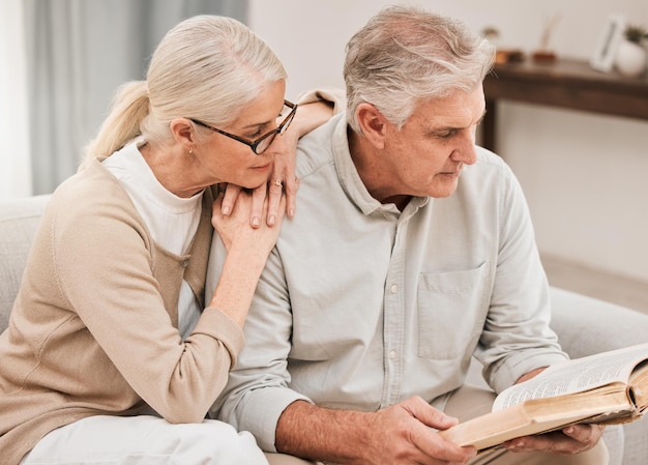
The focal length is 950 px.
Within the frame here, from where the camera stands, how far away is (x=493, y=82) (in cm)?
391

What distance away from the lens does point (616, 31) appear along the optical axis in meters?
3.69

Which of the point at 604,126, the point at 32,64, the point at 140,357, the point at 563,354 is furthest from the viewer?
the point at 604,126

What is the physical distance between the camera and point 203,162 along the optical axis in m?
1.58

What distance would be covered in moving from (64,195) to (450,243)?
71 cm

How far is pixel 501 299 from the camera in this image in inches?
71.4

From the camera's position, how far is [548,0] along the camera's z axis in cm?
401

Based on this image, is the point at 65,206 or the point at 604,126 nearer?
the point at 65,206

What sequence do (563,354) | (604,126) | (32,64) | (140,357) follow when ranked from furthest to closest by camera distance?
1. (604,126)
2. (32,64)
3. (563,354)
4. (140,357)

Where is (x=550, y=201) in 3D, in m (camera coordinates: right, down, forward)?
(1.00, -0.14, 4.18)

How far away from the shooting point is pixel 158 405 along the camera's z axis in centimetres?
147

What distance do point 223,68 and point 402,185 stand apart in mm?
398

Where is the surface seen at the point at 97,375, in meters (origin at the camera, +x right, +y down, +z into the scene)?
(-0.37, 0.23, 1.56)

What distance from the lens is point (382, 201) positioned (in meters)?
1.77

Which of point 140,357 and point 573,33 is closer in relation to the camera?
point 140,357

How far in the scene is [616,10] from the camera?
12.4ft

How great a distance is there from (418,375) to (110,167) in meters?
0.68

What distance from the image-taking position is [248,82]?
59.4 inches

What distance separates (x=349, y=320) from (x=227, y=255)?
254mm

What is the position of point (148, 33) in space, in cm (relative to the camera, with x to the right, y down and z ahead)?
(-65, -74, 353)

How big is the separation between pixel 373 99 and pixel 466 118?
0.53ft

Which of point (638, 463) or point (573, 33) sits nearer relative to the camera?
point (638, 463)

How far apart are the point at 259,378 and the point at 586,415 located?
59 centimetres
